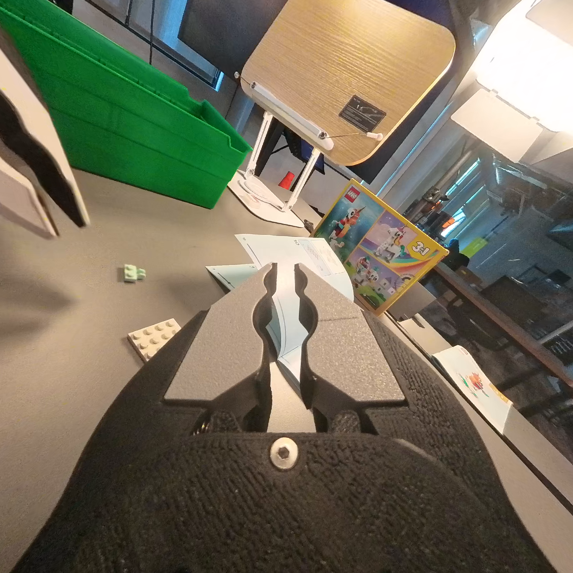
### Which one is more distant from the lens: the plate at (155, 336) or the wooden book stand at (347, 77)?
the wooden book stand

